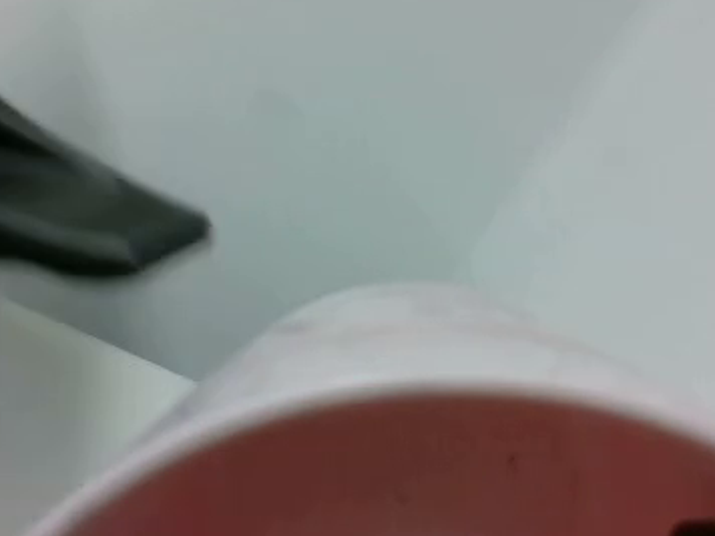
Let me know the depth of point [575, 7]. 1.006 m
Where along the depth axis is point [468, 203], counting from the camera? 1.082 m
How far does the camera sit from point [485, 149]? 1.058 m
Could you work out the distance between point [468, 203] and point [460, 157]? 0.046 m
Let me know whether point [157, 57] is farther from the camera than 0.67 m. yes
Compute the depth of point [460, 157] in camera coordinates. 1.061 m
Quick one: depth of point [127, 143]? 1.038 m
